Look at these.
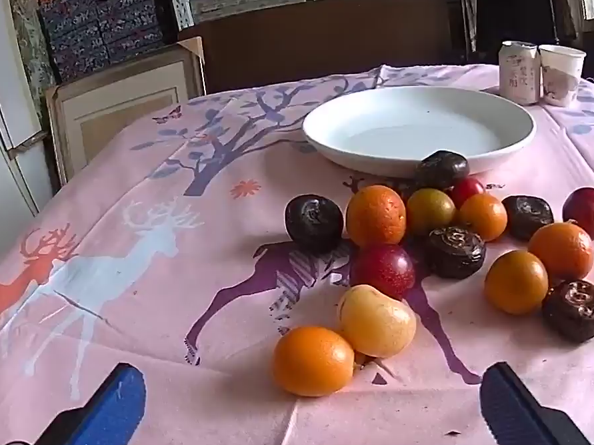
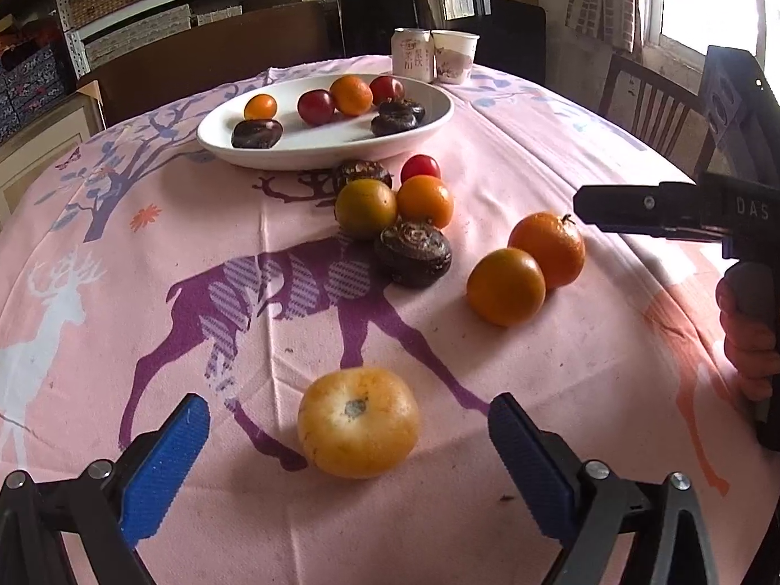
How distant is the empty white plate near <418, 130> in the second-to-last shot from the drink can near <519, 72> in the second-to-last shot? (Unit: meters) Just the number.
0.209
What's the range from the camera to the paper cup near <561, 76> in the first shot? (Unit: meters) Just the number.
0.467
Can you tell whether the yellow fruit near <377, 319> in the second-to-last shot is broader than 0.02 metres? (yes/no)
yes
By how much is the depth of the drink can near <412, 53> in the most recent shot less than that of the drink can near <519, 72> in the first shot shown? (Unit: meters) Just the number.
0.091
